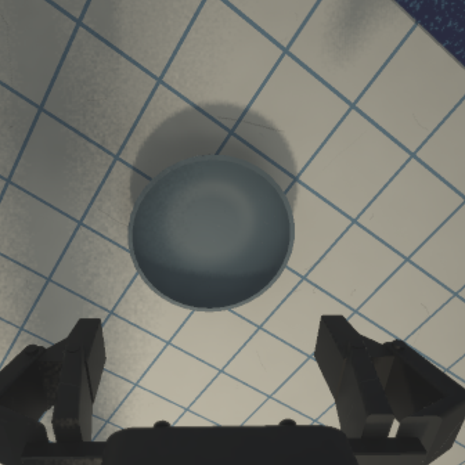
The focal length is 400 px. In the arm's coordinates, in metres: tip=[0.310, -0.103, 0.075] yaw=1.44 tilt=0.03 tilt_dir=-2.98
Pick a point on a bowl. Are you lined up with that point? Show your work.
Bowl: pixel (211, 233)
Going straight down, the gripper lands at: (200, 230)
Error right in the image ≈ 0.007 m
Error up in the image ≈ -0.002 m
Image right, in the arm's axes = (cos(yaw), sin(yaw)) = (cos(1.44), sin(1.44)) = (0.130, 0.991)
Image up, in the arm's axes = (-sin(yaw), cos(yaw)) = (-0.991, 0.130)
Move = error right × image right + error up × image up = 0.007 × (0.130, 0.991) + (-0.002) × (-0.991, 0.130) = (0.003, 0.007) m
New position = tip + move = (0.310, -0.103) + (0.003, 0.007) = (0.313, -0.096) m
Length of the move = √(0.003² + 0.007²) = 0.008 m
Lined up (within 0.02 m)? 0.008 < 0.02, so yes
